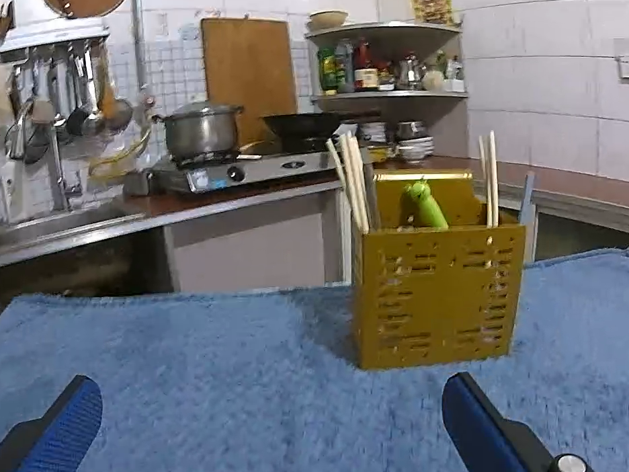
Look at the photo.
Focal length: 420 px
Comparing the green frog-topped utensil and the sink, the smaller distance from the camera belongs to the green frog-topped utensil.
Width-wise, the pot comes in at 23 centimetres.
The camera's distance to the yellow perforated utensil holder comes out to 33 centimetres.
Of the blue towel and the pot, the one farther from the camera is the pot.
